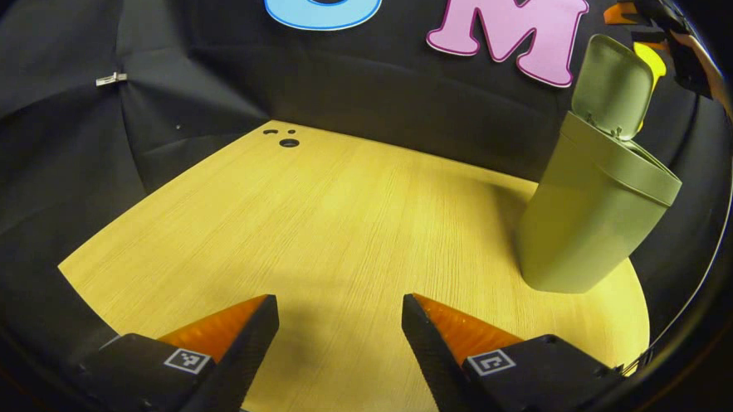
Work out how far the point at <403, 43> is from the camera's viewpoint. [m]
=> Its depth is about 0.463 metres.
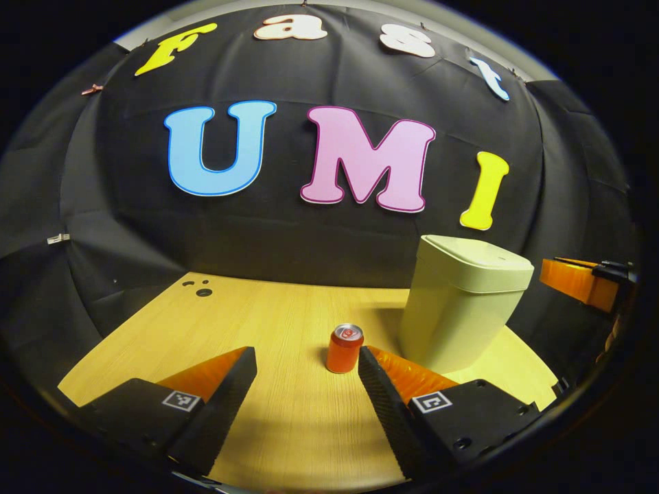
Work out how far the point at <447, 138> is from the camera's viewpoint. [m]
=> Its depth is about 0.517 metres.
